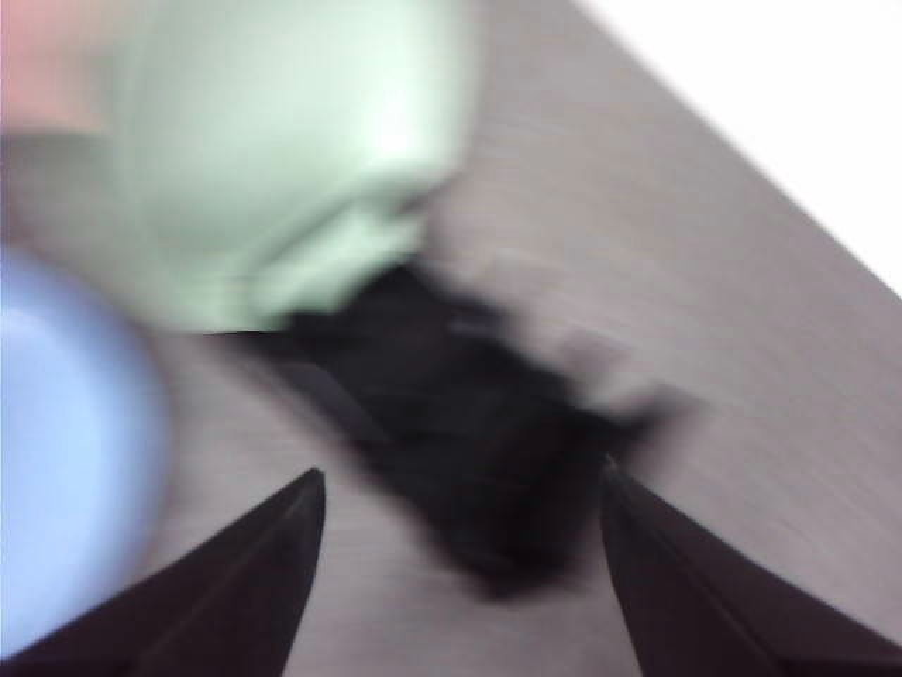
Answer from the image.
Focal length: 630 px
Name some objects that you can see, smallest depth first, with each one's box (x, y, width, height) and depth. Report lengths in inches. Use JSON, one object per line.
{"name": "light blue plate", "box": [0, 251, 166, 405], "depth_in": 10.9}
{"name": "light green cup", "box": [103, 0, 372, 331], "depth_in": 12.5}
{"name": "black cloth", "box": [238, 267, 419, 328], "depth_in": 13.0}

